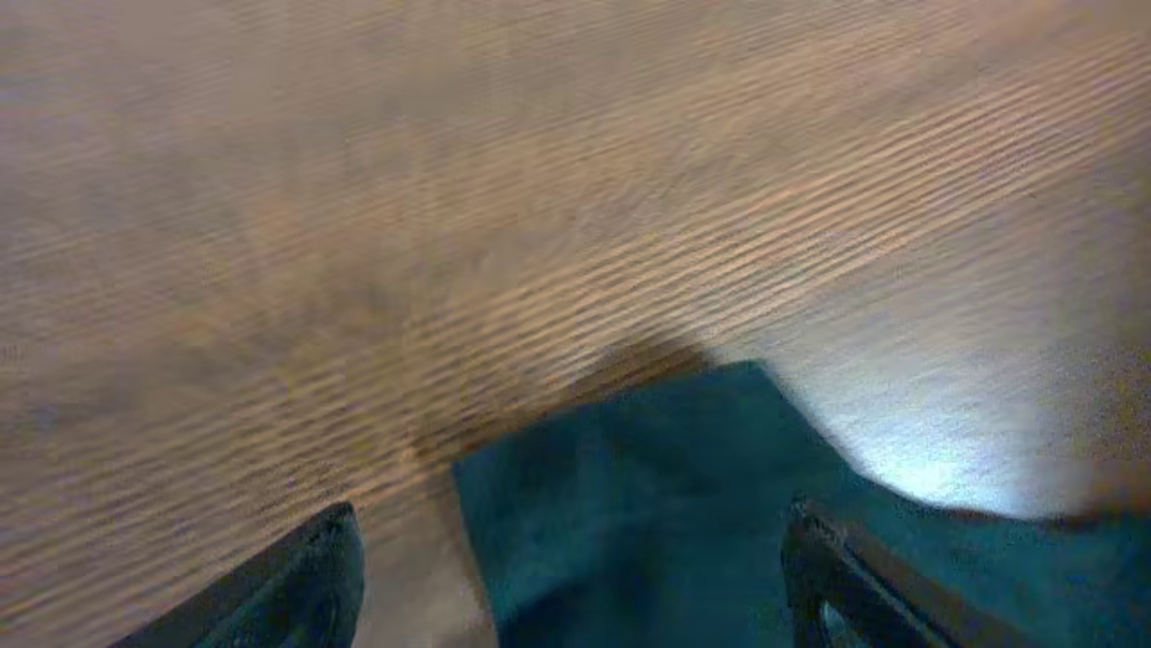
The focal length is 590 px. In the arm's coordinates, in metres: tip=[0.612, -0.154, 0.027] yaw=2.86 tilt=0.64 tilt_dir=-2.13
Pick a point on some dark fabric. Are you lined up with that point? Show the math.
Dark fabric: pixel (624, 501)
Spot straight below the gripper: (548, 508)
Offset right in the picture ≈ 0.016 m
Offset up in the picture ≈ 0.001 m
Picture right, in the arm's axes = (cos(yaw), sin(yaw)) = (cos(2.86), sin(2.86)) = (-0.961, 0.278)
Picture up, in the arm's axes = (-sin(yaw), cos(yaw)) = (-0.278, -0.961)
Move = offset right × picture right + offset up × picture up = 0.016 × (-0.961, 0.278) + 0.001 × (-0.278, -0.961) = (-0.016, 0.003) m
New position = tip + move = (0.612, -0.154) + (-0.016, 0.003) = (0.596, -0.151) m
Length of the move = √((-0.016)² + 0.003²) = 0.016 m
Lined up (within 0.02 m)? 0.016 < 0.02, so yes
